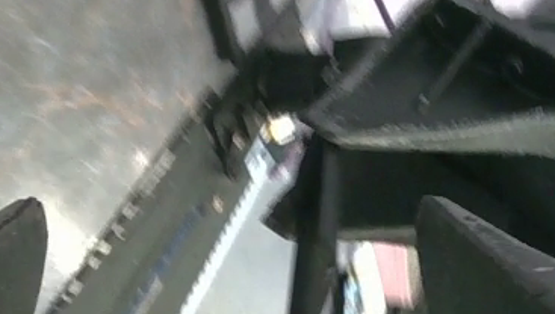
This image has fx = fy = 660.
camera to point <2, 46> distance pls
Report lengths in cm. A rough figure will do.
approx. 33 cm
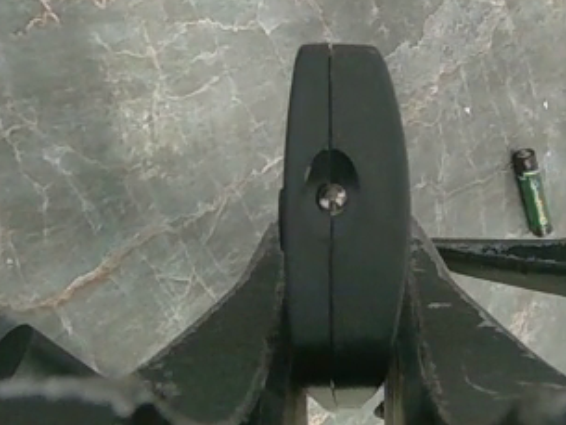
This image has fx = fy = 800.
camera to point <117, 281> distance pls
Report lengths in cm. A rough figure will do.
approx. 21 cm
